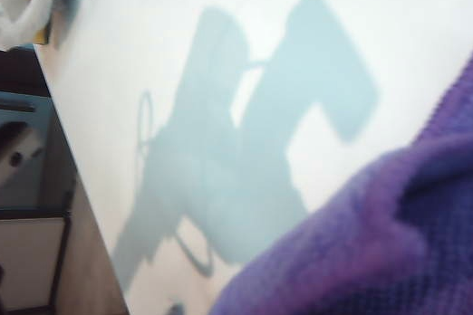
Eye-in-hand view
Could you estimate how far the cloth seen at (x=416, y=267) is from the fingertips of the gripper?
About 2.5 inches.

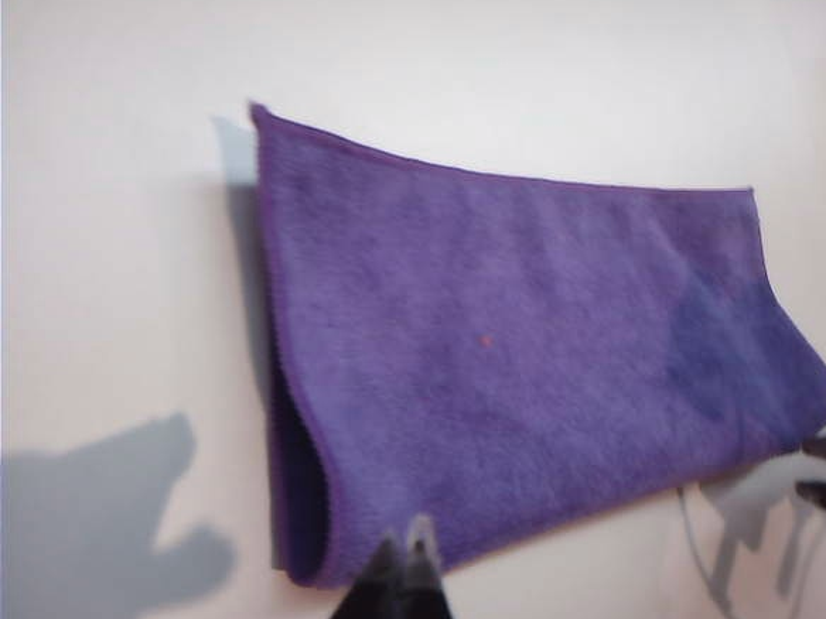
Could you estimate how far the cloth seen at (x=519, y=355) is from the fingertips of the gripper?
About 6.7 inches.

